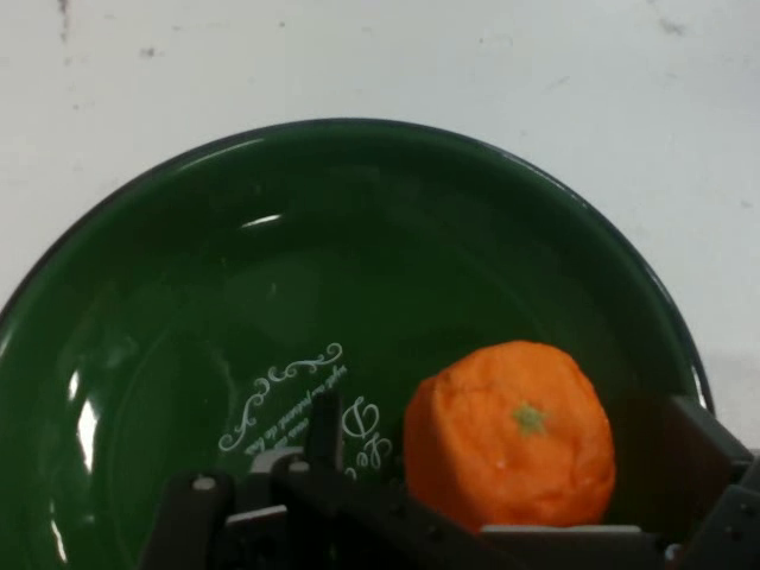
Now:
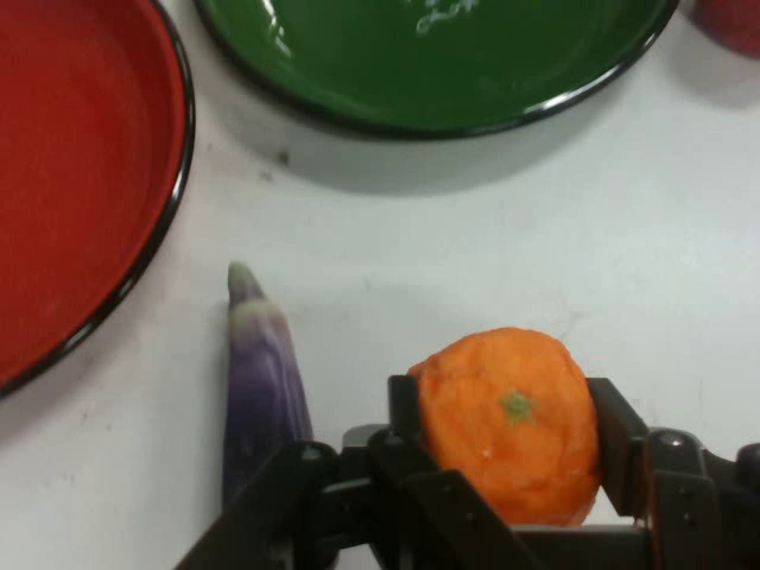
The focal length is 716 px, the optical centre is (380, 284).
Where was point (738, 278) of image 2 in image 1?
out of view
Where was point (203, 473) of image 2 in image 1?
out of view
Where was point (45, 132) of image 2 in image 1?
out of view
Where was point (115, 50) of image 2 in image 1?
out of view
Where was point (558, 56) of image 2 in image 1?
out of view
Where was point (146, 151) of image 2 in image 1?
out of view
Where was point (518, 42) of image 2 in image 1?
out of view
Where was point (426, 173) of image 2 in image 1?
out of view
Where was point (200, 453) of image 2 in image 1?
out of view
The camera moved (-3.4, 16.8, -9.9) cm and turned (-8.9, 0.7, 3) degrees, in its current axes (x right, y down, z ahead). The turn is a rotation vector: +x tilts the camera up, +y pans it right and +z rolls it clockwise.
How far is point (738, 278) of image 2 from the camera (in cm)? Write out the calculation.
Match in image 1: out of view, so can't triangulate
Depth by eye ≈ 28.1 cm
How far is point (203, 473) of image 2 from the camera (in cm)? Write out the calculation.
Match in image 1: out of view, so can't triangulate
Depth by eye ≈ 26.0 cm
